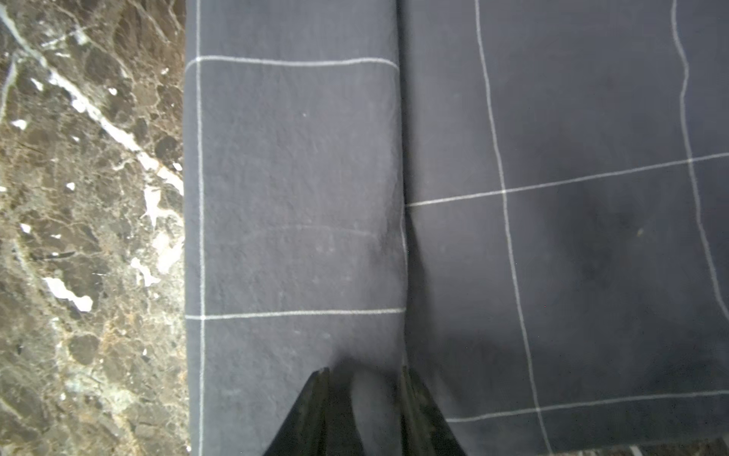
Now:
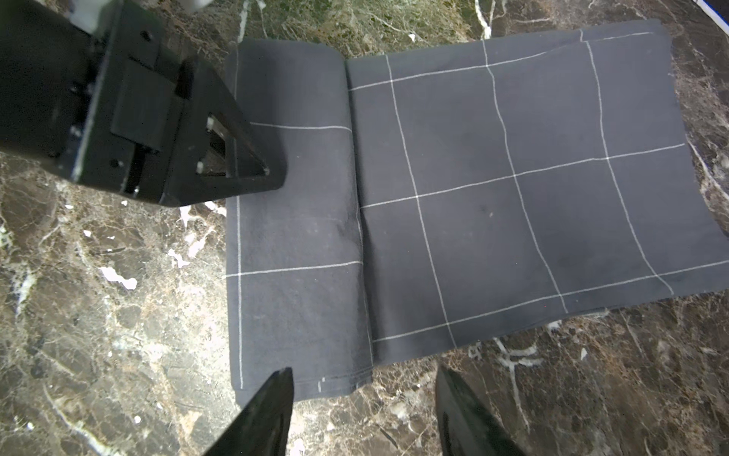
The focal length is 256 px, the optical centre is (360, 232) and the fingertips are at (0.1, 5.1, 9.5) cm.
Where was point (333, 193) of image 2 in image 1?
[364, 185]
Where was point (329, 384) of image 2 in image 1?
out of view
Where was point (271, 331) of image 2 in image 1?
[249, 419]
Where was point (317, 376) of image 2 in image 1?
out of view
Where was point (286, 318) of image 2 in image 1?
[275, 397]
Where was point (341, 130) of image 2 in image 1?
[381, 66]
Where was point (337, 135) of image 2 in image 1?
[373, 76]
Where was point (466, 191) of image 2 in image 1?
[595, 186]
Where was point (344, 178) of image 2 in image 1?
[383, 156]
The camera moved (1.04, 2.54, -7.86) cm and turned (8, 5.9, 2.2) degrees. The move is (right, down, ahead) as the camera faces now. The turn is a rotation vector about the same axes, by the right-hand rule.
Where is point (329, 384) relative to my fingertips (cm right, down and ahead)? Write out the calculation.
Match in image 1: out of view, so can't triangulate
Depth by eye ≈ 15.9 cm
Right of the camera ≈ -2.0 cm
Down from the camera ≈ 8.8 cm
Offset = (right, down, depth) − fingertips = (-2.0, 8.8, 15.9) − (0.1, 5.1, 9.5) = (-2.1, 3.7, 6.4) cm
Is that point where the fingertips would close? no
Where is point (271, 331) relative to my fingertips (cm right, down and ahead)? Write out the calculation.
Match in image 1: (249, 419)
Lens distortion: small
With the camera's turn undone = (249, 419) rotated by (-8, -5.9, -2.2) degrees = (208, 500)
Shift in y = 500 − 331 = 169 px
Pixels from centre = 500 − 232 = 268 px
Depth = (focal length × move down − pixels from centre × move ahead) / shift = (256 × 2.54 − 268 × (-7.86)) / 169 = (650.24 − (-2106.48)) / 169 = 2756.72 / 169 = 16.3 cm
Right of the camera ≈ -5.7 cm
Down from the camera ≈ 5.9 cm
Offset = (right, down, depth) − fingertips = (-5.7, 5.9, 16.3) − (0.1, 5.1, 9.5) = (-5.8, 0.8, 6.8) cm
Is that point where the fingertips would close? no
